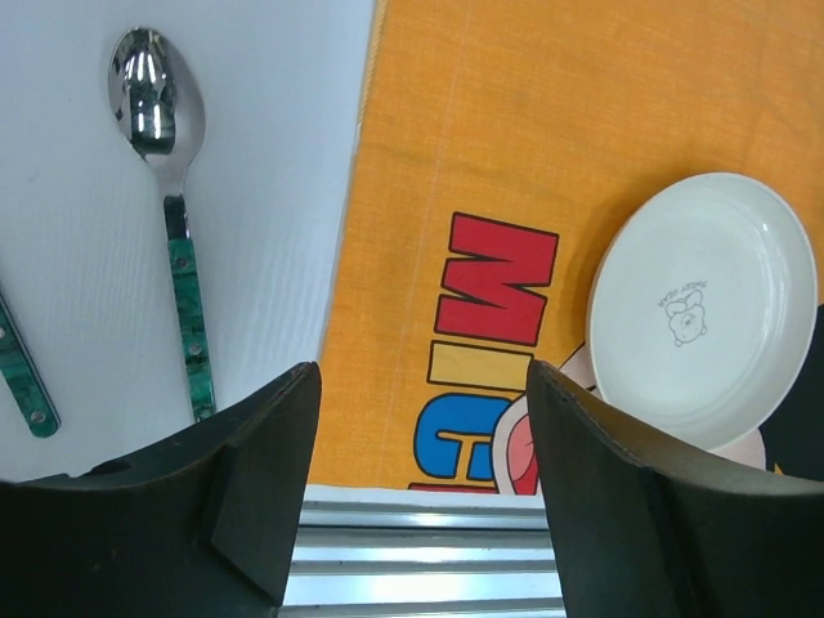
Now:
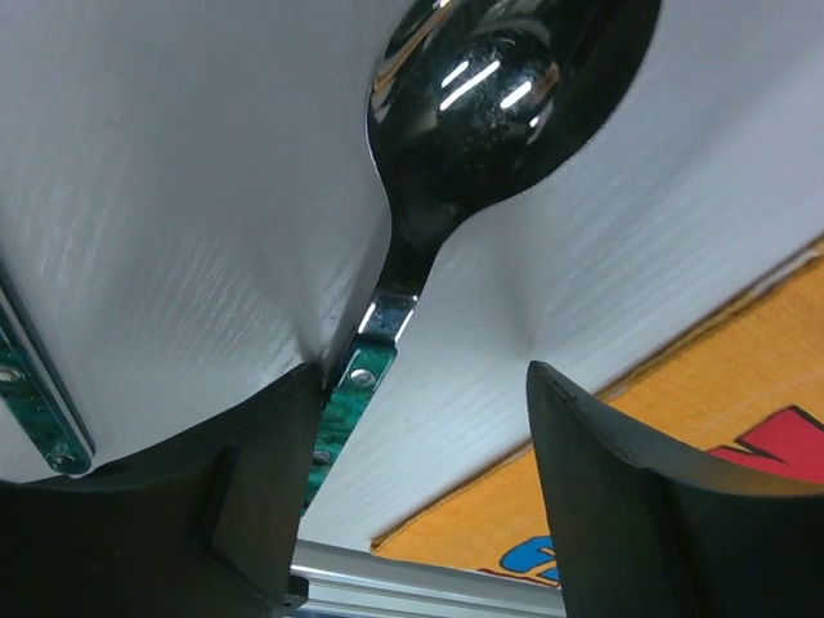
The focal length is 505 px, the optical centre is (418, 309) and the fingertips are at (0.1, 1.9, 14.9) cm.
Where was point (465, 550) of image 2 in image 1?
[376, 456]
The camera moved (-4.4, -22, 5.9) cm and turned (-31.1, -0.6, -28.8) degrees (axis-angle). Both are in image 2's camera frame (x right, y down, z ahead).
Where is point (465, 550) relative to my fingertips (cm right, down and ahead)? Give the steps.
Match in image 1: (376, 456)
Lens distortion: small
Without the rotation = (376, 456) rotated by (31.1, 0.6, 28.8) degrees = (385, 149)
Shift in y = 149 - 550 = -401 px
Pixels from centre = 149 - 309 = -160 px
Depth = (focal length * move down - pixels from centre * move ahead) / shift = (505 * (-22) - (-160) * 5.9) / (-401) = (-11110 - (-944)) / (-401) = -10166 / (-401) = 25.4 cm
Right of the camera = (x - centre x) * depth / focal length = (465 - 418) * 25.4 / 505 = 2.4 cm
Down from the camera = (y - centre y) * depth / focal length = (550 - 309) * 25.4 / 505 = 12.1 cm
Offset = (right, down, depth) - fingertips = (2.4, 12.1, 25.4) - (0.1, 1.9, 14.9) = (2.3, 10.2, 10.5) cm
Between the fingers? no
